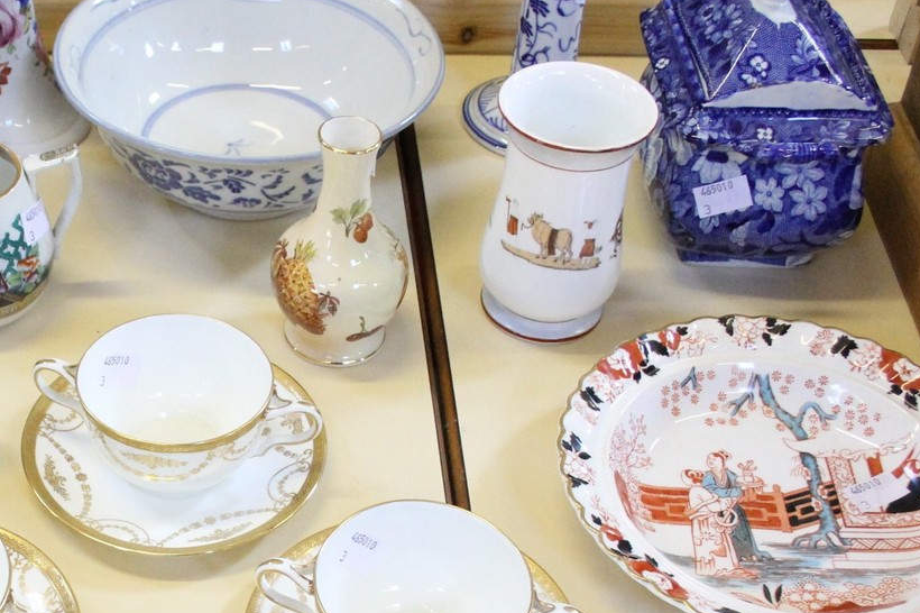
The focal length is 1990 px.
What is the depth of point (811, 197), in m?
1.073
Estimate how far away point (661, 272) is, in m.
1.122
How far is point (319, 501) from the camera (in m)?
1.002
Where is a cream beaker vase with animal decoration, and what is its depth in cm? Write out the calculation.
Position in the image: (562, 197)
Edges: (534, 337), (588, 64)
Size in the image = √((588 − 534)² + (337 − 64)²) = 278 px
Physical size ≈ 14.6 cm
Distance from the camera = focal length × physical size / size in the image = 1990 × 14.6 / 278 = 104.5 cm
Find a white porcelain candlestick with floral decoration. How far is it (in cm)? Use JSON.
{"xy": [9, 25], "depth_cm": 115.6}
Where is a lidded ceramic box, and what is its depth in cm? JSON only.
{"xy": [759, 116], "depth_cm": 106.1}
